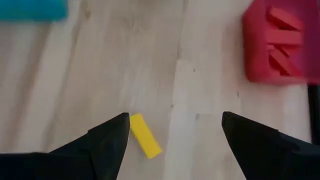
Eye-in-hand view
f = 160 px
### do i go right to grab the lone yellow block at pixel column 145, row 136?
nope

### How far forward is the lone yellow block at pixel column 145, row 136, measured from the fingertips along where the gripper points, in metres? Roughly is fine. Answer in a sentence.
The approach depth from the fingertips to the lone yellow block at pixel column 145, row 136 is about 0.13 m.

